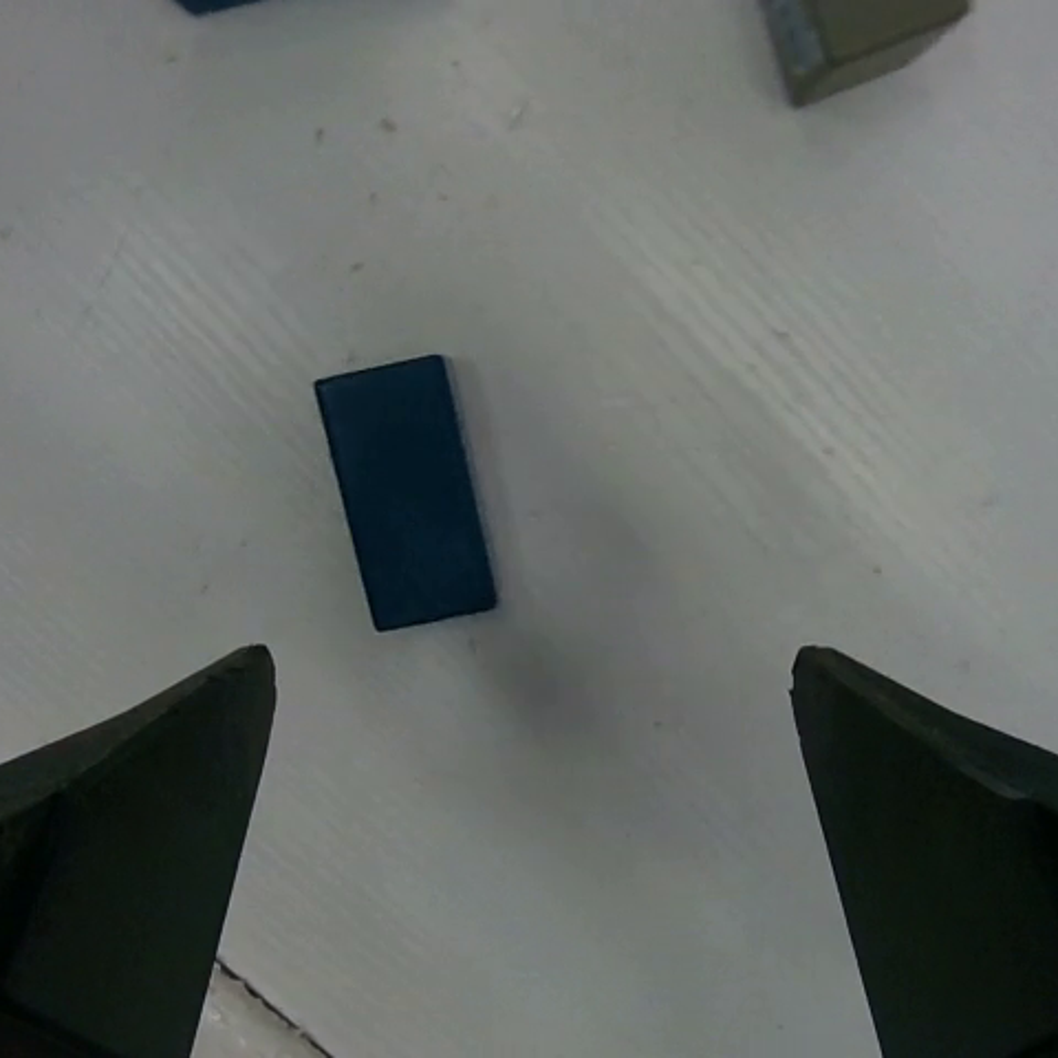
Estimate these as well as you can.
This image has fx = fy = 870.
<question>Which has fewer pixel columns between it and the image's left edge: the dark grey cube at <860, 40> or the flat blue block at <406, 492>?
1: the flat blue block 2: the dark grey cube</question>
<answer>1</answer>
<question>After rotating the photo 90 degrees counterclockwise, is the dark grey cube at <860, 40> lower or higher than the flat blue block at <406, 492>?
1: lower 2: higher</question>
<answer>2</answer>
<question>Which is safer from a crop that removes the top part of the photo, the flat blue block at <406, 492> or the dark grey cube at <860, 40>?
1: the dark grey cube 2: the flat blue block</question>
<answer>2</answer>
